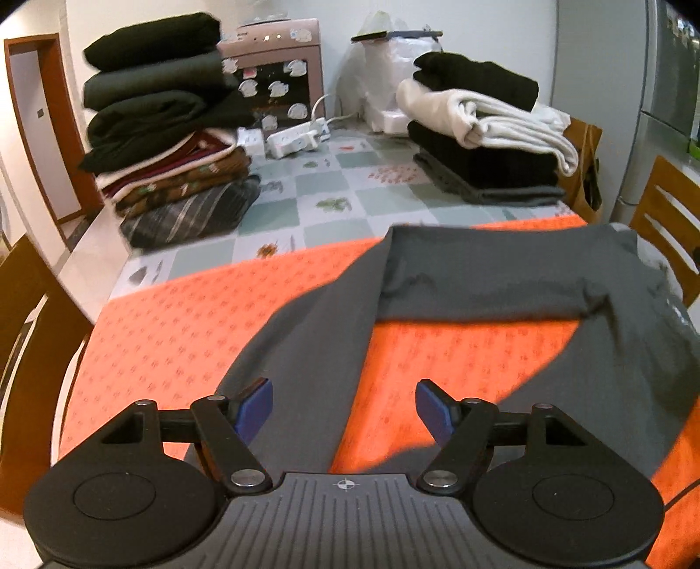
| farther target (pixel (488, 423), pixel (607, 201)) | pixel (607, 201) |
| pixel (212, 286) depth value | 15.0 inches |
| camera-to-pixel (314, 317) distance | 12.1 inches |
